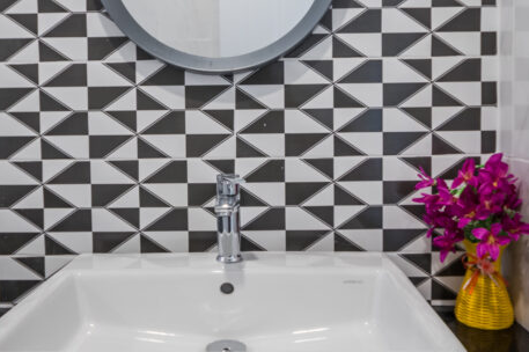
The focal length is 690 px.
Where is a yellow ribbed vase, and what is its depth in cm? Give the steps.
Pixel: (484, 297)
Edge pixels: (469, 240), (492, 329)
Size in the image = sqrt((492 - 469)^2 + (329 - 240)^2) = 92 px
Actual size ≈ 14.9 cm
Distance = focal length * actual size / size in the image = 690 * 14.9 / 92 = 111.8 cm
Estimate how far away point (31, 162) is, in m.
1.22
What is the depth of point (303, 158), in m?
1.21
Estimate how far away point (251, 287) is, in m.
1.11
